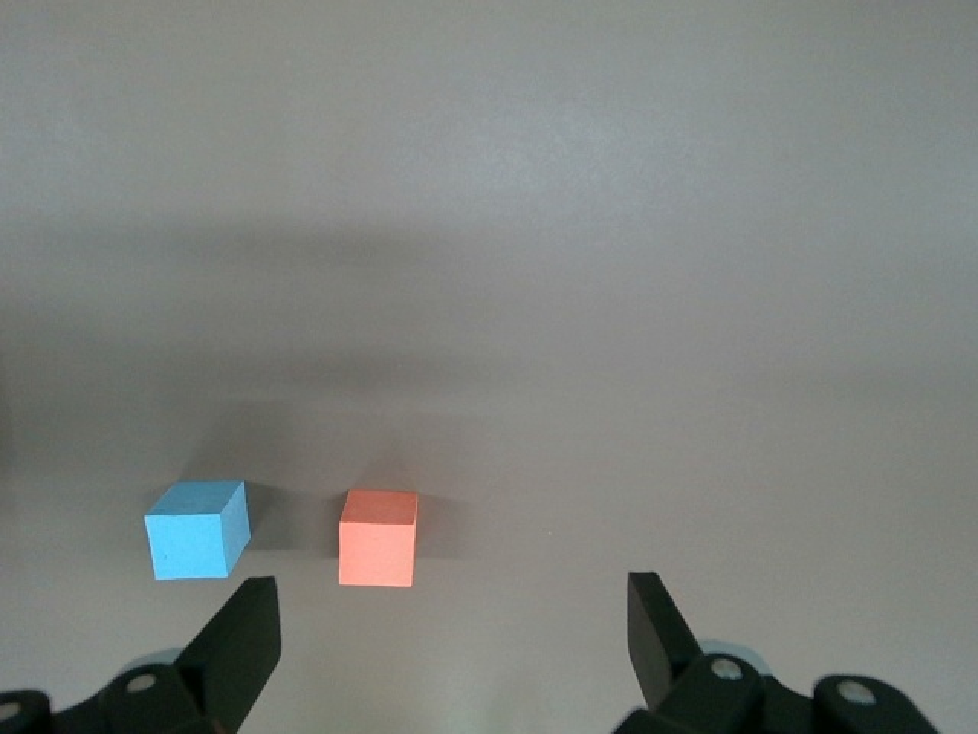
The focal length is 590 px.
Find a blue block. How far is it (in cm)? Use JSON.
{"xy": [199, 531], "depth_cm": 47.2}
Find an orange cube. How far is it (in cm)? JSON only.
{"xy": [378, 520], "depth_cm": 49.2}
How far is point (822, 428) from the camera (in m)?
0.56
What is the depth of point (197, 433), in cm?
51.4
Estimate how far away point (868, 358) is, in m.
0.54
